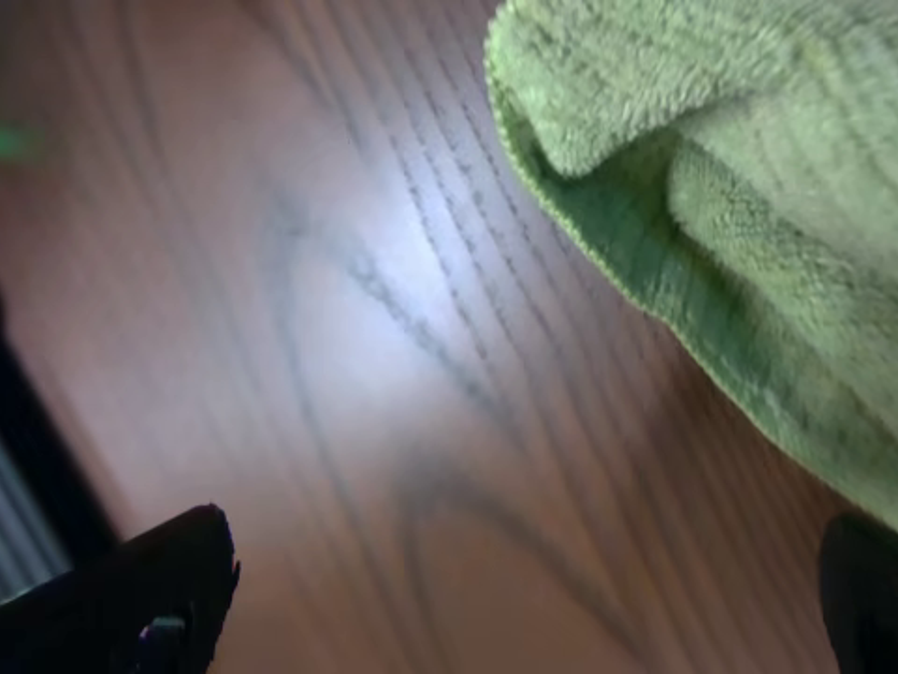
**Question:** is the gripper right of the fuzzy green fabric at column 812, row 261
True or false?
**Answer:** False.

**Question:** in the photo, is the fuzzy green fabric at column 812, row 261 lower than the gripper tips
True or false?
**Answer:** False.

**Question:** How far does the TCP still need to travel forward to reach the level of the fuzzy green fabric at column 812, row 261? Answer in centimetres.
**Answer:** 5.5 cm.

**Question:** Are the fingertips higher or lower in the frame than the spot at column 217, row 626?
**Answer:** Higher.

